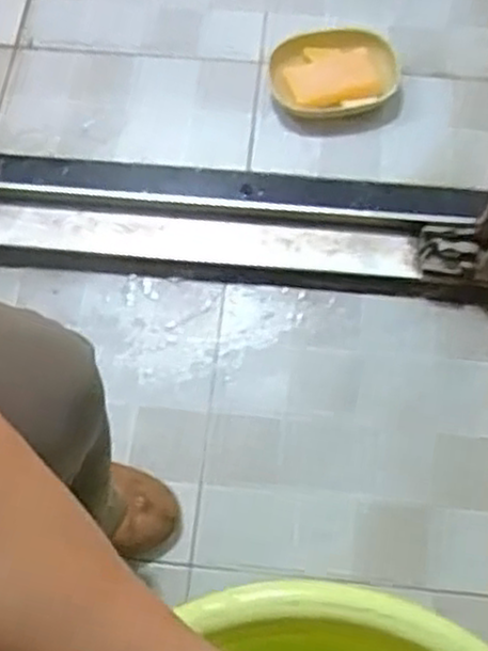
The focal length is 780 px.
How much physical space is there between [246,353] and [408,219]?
0.731 ft

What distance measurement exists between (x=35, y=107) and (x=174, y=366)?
0.352m

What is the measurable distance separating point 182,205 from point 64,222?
0.130 m

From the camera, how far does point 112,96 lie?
3.008 feet

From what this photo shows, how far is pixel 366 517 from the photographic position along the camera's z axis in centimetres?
78.5

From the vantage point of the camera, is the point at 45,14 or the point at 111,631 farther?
the point at 45,14

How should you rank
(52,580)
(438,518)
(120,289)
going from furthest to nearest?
(120,289), (438,518), (52,580)

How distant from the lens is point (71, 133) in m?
0.906

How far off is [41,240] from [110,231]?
0.249ft

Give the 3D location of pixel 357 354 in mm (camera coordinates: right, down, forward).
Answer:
(118, 29, 819)

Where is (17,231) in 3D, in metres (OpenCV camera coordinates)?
(-0.245, -0.104, 0.851)

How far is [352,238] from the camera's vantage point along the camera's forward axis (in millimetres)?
840

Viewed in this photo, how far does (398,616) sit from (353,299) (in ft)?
1.411

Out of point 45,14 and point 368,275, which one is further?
point 45,14

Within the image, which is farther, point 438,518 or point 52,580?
point 438,518

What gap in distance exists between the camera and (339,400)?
31.89 inches

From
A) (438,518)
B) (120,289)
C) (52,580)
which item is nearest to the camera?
(52,580)

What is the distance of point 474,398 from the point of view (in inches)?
31.37

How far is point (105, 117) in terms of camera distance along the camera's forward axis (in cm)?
90.8

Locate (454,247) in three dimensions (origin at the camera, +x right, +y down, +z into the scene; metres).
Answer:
(0.220, -0.083, 0.812)

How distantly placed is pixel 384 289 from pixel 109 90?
404 millimetres

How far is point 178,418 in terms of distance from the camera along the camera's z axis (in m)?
0.826

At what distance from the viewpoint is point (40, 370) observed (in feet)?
1.338
